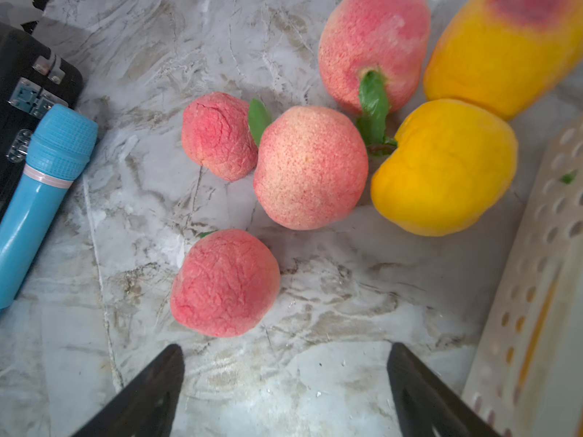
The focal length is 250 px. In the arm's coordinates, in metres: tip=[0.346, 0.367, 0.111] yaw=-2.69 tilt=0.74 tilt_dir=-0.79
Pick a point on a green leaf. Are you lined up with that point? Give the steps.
Green leaf: at (372, 90)
Where the gripper would land, going straight down: (321, 320)
Offset right in the image: about 0.043 m
Offset up in the image: about 0.134 m
Image right, in the arm's axes = (cos(yaw), sin(yaw)) = (cos(-2.69), sin(-2.69)) = (-0.900, -0.436)
Image up, in the arm's axes = (-sin(yaw), cos(yaw)) = (0.436, -0.900)
Move = offset right * image right + offset up * image up = 0.043 * (-0.900, -0.436) + 0.134 * (0.436, -0.900) = (0.020, -0.139) m
New position = tip + move = (0.346, 0.367) + (0.020, -0.139) = (0.366, 0.228) m
Distance to move = sqrt(0.020^2 + (-0.139)^2) = 0.140 m
Lined up (within 0.02 m)? 0.140 >= 0.02, so no
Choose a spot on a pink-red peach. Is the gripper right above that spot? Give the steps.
Pink-red peach: at (375, 35)
Where the gripper would land, going straight down: (321, 320)
Offset right in the image: about 0.043 m
Offset up in the image: about 0.149 m
Image right, in the arm's axes = (cos(yaw), sin(yaw)) = (cos(-2.69), sin(-2.69)) = (-0.900, -0.436)
Image up, in the arm's axes = (-sin(yaw), cos(yaw)) = (0.436, -0.900)
Move = offset right * image right + offset up * image up = 0.043 * (-0.900, -0.436) + 0.149 * (0.436, -0.900) = (0.026, -0.153) m
New position = tip + move = (0.346, 0.367) + (0.026, -0.153) = (0.372, 0.214) m
Distance to move = sqrt(0.026^2 + (-0.153)^2) = 0.155 m
Lined up (within 0.02 m)? 0.155 >= 0.02, so no
